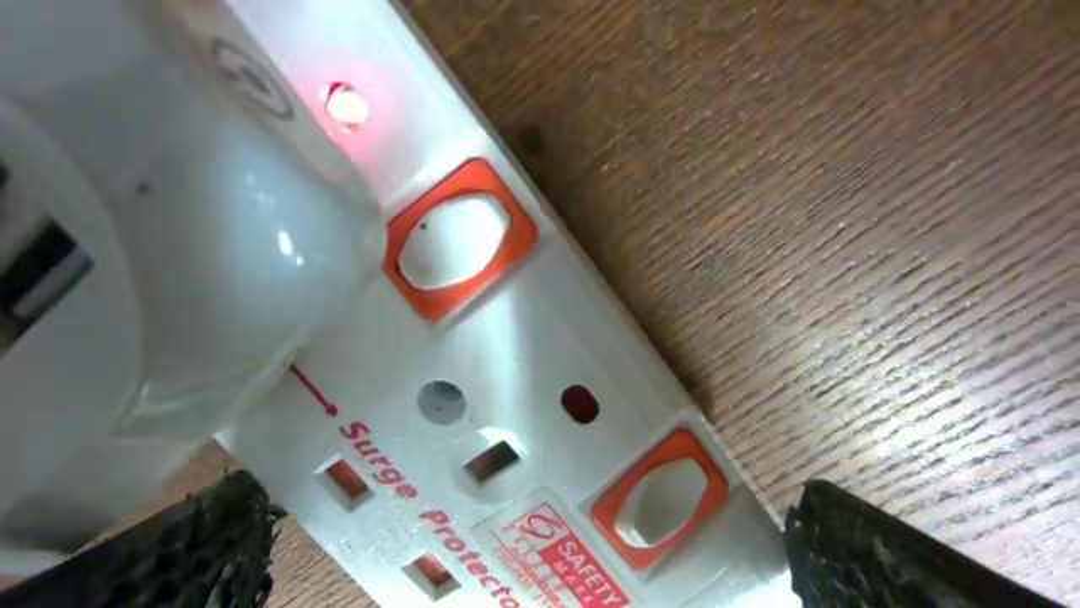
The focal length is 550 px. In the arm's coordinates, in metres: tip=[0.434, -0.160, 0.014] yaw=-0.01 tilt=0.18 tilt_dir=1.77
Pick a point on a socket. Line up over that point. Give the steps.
Socket: at (491, 424)
Where the gripper would land: (533, 503)
Offset right in the picture ≈ -0.006 m
Offset up in the picture ≈ 0.017 m
Picture right, in the arm's axes = (cos(yaw), sin(yaw)) = (cos(-0.01), sin(-0.01)) = (1.000, -0.010)
Picture up, in the arm's axes = (-sin(yaw), cos(yaw)) = (0.010, 1.000)
Move = offset right * picture right + offset up * picture up = -0.006 * (1.000, -0.010) + 0.017 * (0.010, 1.000) = (-0.006, 0.017) m
New position = tip + move = (0.434, -0.160) + (-0.006, 0.017) = (0.428, -0.143) m
Length of the move = sqrt((-0.006)^2 + 0.017^2) = 0.018 m
Lined up to begin with (within 0.02 m)? 0.018 < 0.02, so yes
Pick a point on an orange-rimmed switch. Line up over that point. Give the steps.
Orange-rimmed switch: at (453, 238)
Where the gripper would land: (533, 503)
Offset right in the picture ≈ -0.011 m
Offset up in the picture ≈ 0.046 m
Picture right, in the arm's axes = (cos(yaw), sin(yaw)) = (cos(-0.01), sin(-0.01)) = (1.000, -0.010)
Picture up, in the arm's axes = (-sin(yaw), cos(yaw)) = (0.010, 1.000)
Move = offset right * picture right + offset up * picture up = -0.011 * (1.000, -0.010) + 0.046 * (0.010, 1.000) = (-0.011, 0.046) m
New position = tip + move = (0.434, -0.160) + (-0.011, 0.046) = (0.423, -0.114) m
Length of the move = sqrt((-0.011)^2 + 0.046^2) = 0.047 m
Lined up to begin with (within 0.02 m)? 0.047 >= 0.02, so no
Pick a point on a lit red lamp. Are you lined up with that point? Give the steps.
Lit red lamp: at (346, 105)
Where the gripper would land: (533, 503)
Offset right in the picture ≈ -0.027 m
Offset up in the picture ≈ 0.065 m
Picture right, in the arm's axes = (cos(yaw), sin(yaw)) = (cos(-0.01), sin(-0.01)) = (1.000, -0.010)
Picture up, in the arm's axes = (-sin(yaw), cos(yaw)) = (0.010, 1.000)
Move = offset right * picture right + offset up * picture up = -0.027 * (1.000, -0.010) + 0.065 * (0.010, 1.000) = (-0.026, 0.065) m
New position = tip + move = (0.434, -0.160) + (-0.026, 0.065) = (0.408, -0.095) m
Length of the move = sqrt((-0.026)^2 + 0.065^2) = 0.070 m
Lined up (within 0.02 m)? 0.070 >= 0.02, so no
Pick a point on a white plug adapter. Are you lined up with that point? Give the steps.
White plug adapter: at (137, 254)
Where the gripper would land: (533, 503)
Offset right in the picture ≈ -0.031 m
Offset up in the picture ≈ 0.050 m
Picture right, in the arm's axes = (cos(yaw), sin(yaw)) = (cos(-0.01), sin(-0.01)) = (1.000, -0.010)
Picture up, in the arm's axes = (-sin(yaw), cos(yaw)) = (0.010, 1.000)
Move = offset right * picture right + offset up * picture up = -0.031 * (1.000, -0.010) + 0.050 * (0.010, 1.000) = (-0.030, 0.050) m
New position = tip + move = (0.434, -0.160) + (-0.030, 0.050) = (0.404, -0.110) m
Length of the move = sqrt((-0.030)^2 + 0.050^2) = 0.058 m
Lined up (within 0.02 m)? 0.058 >= 0.02, so no
